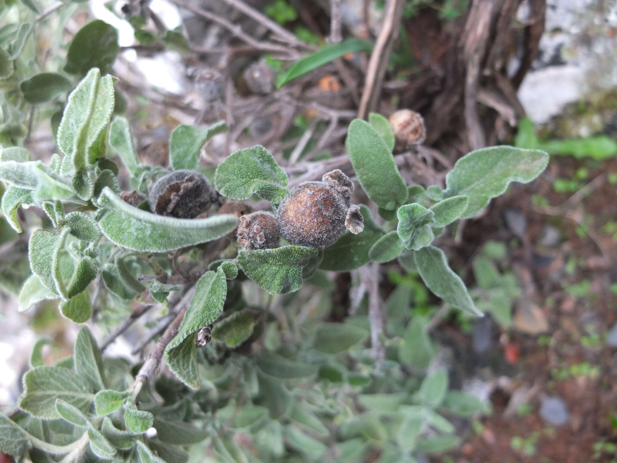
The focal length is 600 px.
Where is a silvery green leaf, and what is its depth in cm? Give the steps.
Location: (157, 227)
Edges: (98, 221), (232, 229)
Apparent size = √((232 − 98)² + (229 − 221)²) = 134 px
True size ≈ 3.3 cm
Distance = focal length × true size / apparent size = 600 × 3.3 / 134 = 14.8 cm
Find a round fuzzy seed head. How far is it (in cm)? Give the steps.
Location: (181, 195)
Edges: (148, 198), (215, 191)
Apparent size = √((215 − 148)² + (198 − 191)²) = 67 px
True size ≈ 2.0 cm
Distance = focal length × true size / apparent size = 600 × 2.0 / 67 = 17.9 cm
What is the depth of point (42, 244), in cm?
16.6
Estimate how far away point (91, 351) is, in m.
0.192
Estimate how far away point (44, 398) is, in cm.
18.3
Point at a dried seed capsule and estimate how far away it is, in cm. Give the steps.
Location: (319, 212)
Edges: (280, 229), (350, 197)
Apparent size = √((350 − 280)² + (229 − 197)²) = 77 px
True size ≈ 2.1 cm
Distance = focal length × true size / apparent size = 600 × 2.1 / 77 = 16.4 cm
